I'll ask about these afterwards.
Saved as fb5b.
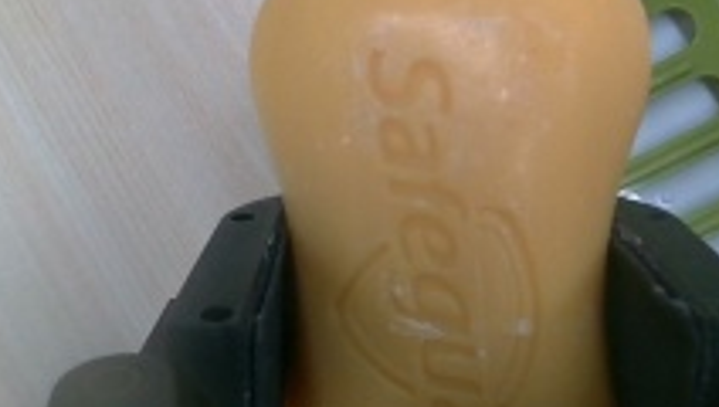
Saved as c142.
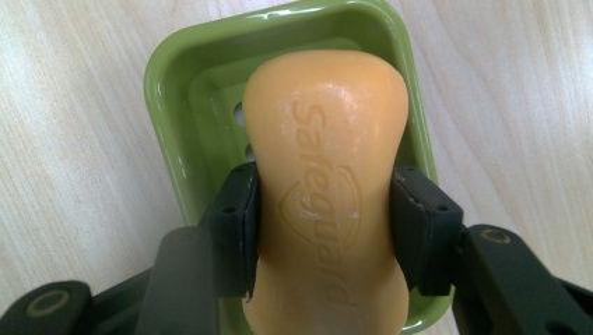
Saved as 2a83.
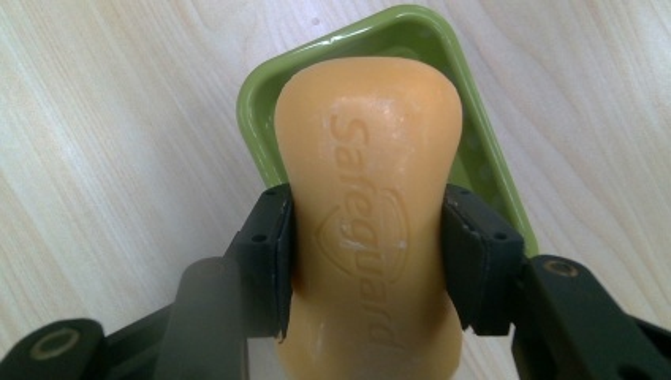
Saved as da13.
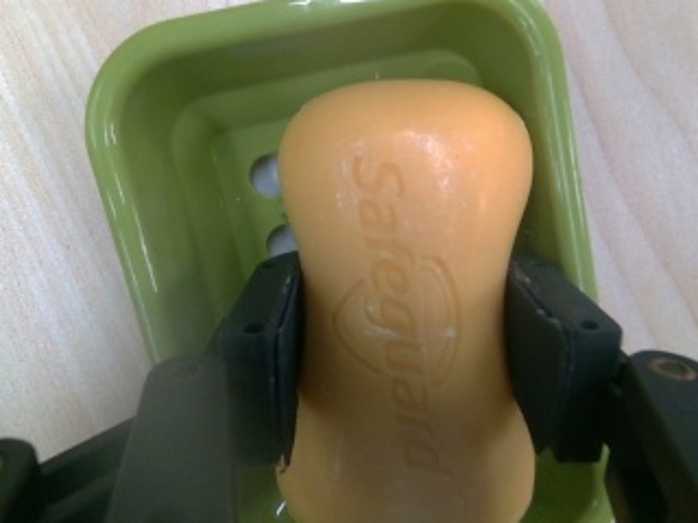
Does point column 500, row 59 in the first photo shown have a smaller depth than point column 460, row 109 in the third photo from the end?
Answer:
Yes
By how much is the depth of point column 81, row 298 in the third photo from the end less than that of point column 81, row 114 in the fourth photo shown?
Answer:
7 cm
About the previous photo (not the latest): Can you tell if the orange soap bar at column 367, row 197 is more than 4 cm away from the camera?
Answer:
Yes
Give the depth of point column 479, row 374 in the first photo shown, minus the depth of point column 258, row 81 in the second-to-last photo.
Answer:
-5 cm
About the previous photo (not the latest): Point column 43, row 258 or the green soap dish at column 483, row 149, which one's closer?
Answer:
The green soap dish at column 483, row 149
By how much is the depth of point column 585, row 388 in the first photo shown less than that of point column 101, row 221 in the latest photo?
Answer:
4 cm
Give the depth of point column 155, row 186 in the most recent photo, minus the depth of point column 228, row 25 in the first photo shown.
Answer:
-9 cm
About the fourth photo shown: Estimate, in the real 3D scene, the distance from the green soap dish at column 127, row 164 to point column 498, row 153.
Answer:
7 cm
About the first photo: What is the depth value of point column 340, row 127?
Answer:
8 cm
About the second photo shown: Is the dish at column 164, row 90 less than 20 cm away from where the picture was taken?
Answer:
Yes
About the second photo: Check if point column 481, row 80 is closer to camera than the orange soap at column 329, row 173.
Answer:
No
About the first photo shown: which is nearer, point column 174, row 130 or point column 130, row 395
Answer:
Point column 130, row 395
